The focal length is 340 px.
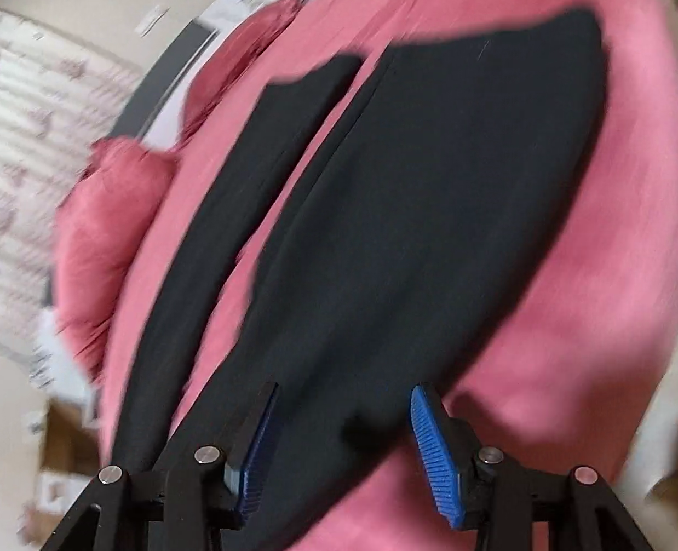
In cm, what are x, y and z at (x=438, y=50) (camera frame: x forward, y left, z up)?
(23.7, -8.6, 20.1)

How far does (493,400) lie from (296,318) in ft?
0.468

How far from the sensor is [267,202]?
1.154 feet

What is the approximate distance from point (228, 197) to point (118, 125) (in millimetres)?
1718

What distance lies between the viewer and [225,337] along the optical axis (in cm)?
30.8

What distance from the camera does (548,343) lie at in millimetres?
112

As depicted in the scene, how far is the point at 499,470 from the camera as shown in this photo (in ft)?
0.209

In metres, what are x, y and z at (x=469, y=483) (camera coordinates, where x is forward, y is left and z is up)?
(0.064, -0.031, -0.049)

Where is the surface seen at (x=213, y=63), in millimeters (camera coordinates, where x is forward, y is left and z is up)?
(1104, 515, 881)

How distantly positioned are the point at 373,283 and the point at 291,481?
0.129 m

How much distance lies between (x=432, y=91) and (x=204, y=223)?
14.28 inches

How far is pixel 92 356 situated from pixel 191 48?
1.809 meters

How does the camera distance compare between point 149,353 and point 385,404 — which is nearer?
point 385,404

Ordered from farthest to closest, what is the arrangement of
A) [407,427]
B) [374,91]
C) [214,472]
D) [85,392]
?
1. [85,392]
2. [374,91]
3. [407,427]
4. [214,472]

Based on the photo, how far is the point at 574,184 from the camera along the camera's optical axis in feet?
0.414

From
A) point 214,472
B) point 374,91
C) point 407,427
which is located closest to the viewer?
point 214,472

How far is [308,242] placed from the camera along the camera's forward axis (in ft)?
0.785

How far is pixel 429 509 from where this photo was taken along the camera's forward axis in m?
0.118

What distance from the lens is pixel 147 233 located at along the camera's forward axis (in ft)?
3.484

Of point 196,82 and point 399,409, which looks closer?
point 399,409

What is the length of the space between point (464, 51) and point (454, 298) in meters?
0.211

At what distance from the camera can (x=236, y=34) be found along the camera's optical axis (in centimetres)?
103.1
